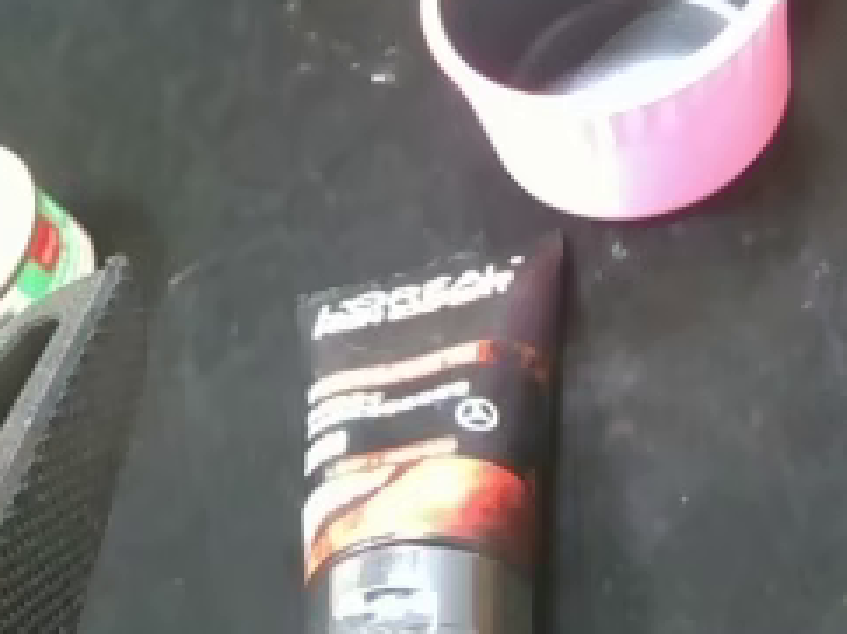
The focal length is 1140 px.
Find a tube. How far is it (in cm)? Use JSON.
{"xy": [435, 338], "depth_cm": 28.0}
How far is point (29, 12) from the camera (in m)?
0.42
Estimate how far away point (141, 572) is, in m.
0.30
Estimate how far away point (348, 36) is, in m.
0.36
